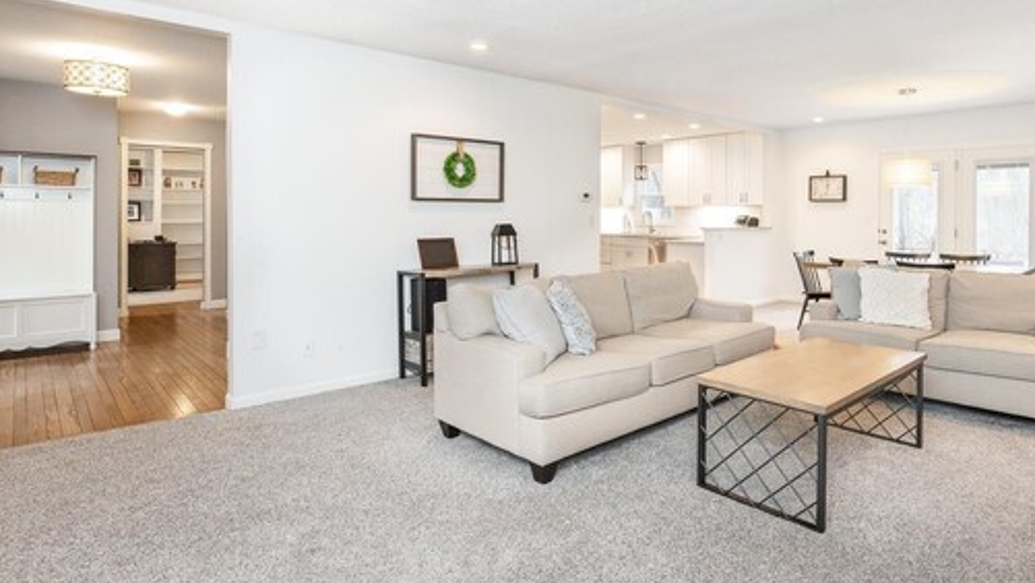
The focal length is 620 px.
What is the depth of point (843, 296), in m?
4.633
